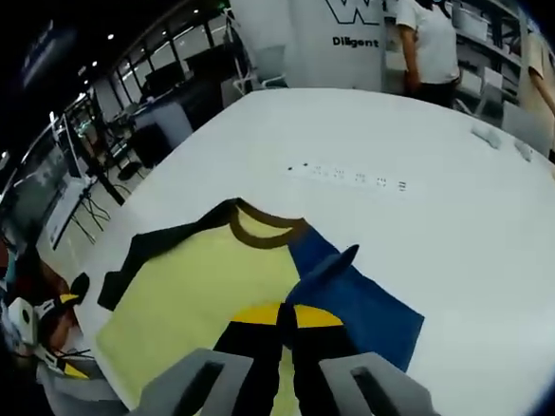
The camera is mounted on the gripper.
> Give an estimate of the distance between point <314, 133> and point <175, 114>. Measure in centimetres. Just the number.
188.8
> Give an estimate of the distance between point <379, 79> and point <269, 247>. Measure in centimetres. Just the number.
241.3
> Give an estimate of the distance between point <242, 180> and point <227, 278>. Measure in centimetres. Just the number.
21.7
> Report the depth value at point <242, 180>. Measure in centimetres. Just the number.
42.0
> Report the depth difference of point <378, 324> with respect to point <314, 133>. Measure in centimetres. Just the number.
-31.0
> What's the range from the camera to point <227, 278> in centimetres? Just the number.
27.5
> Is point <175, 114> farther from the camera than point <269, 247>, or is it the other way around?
point <175, 114>
